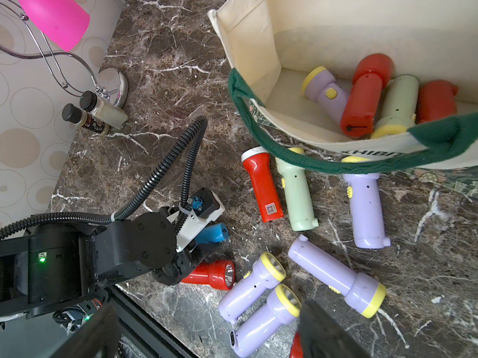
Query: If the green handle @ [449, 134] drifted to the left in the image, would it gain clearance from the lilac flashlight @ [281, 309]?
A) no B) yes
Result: A) no
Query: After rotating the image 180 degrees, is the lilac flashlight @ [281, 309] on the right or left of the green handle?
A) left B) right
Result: B) right
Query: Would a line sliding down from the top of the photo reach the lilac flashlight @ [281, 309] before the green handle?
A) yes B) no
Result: B) no
